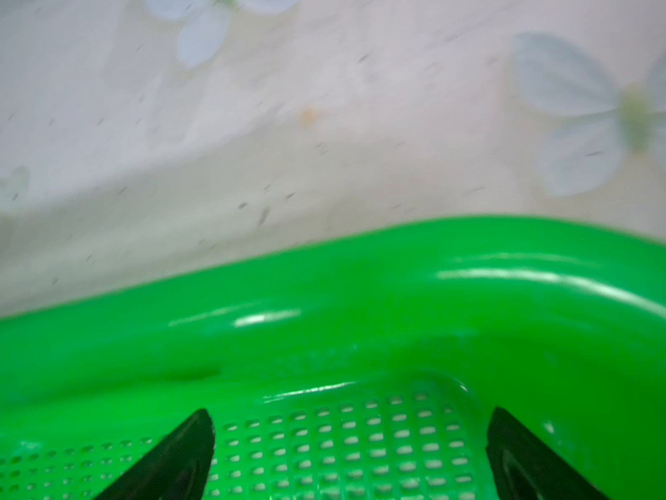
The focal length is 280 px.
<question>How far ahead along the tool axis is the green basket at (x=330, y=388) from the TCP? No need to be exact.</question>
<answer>Approximately 3 centimetres.</answer>
